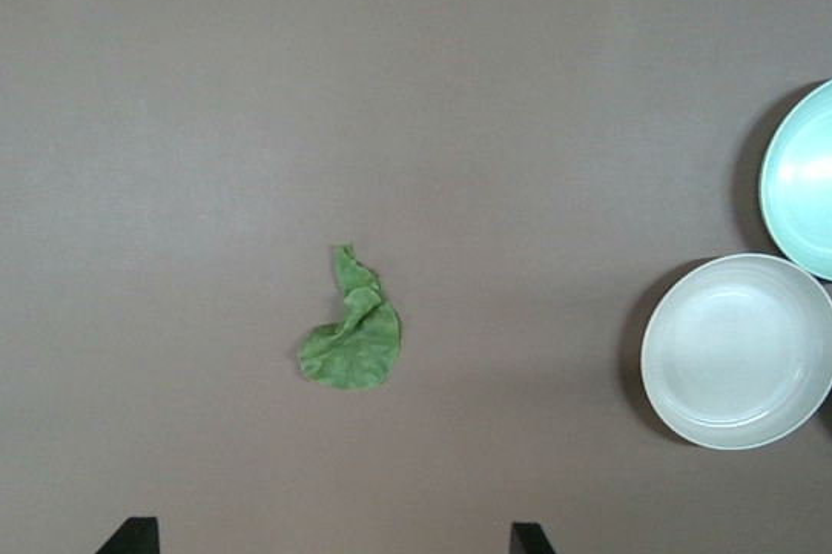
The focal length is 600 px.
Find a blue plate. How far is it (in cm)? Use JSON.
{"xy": [809, 171], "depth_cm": 57.5}
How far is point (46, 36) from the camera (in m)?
0.568
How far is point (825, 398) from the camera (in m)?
0.618
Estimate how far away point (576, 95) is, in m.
0.573
